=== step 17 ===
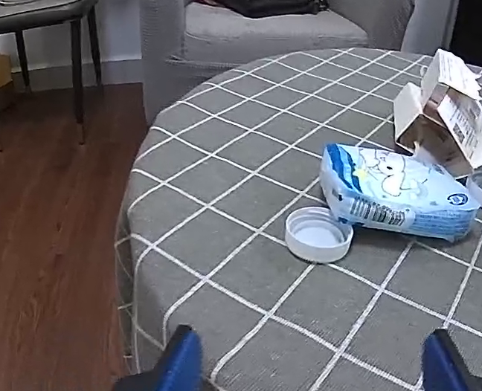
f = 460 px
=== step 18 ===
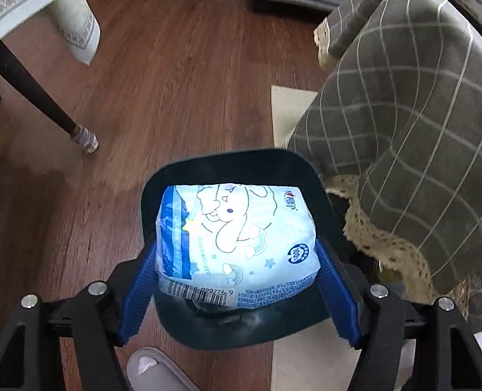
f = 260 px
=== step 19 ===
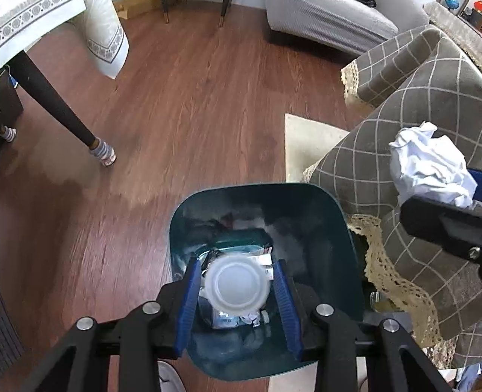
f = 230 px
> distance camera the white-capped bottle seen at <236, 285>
approximately 12.0 centimetres
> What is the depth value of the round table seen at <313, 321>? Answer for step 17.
approximately 17.4 centimetres
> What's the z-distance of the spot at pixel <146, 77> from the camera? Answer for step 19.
approximately 72.2 centimetres
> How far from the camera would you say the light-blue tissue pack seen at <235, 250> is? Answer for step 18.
approximately 10.8 centimetres
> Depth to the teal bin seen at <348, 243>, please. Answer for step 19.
approximately 27.4 centimetres
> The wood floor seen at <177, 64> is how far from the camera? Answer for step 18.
approximately 74.9 centimetres
